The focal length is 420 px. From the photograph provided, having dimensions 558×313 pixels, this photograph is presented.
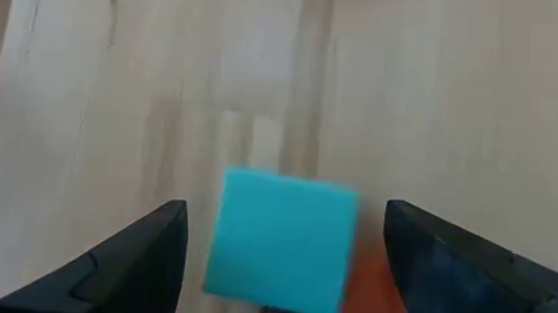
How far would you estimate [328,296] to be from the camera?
9.3 cm

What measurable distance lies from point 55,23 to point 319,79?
0.08 m

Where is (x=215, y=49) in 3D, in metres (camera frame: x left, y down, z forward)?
(0.019, -0.032, 0.125)

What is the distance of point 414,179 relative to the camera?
0.13 meters

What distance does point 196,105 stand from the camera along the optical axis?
123 millimetres

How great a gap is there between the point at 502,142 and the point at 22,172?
0.14 metres

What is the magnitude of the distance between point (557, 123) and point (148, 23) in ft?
0.42

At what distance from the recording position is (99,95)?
120 mm

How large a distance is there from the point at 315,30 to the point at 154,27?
0.159ft

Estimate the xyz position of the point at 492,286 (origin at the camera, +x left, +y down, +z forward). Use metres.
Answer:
(-0.034, 0.021, 0.070)

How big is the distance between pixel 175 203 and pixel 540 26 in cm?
12.4

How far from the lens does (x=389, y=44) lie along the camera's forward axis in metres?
0.13

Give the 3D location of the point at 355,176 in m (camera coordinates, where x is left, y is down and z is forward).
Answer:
(-0.022, 0.006, 0.126)

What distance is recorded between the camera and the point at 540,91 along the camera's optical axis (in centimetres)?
13.4

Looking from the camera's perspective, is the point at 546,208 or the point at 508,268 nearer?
the point at 508,268

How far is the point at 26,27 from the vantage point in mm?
119

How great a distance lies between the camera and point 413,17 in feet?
0.43

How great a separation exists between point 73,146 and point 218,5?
0.06 metres

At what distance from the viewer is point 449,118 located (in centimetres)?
13.0

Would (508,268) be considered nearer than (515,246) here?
Yes

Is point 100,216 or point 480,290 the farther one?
point 100,216
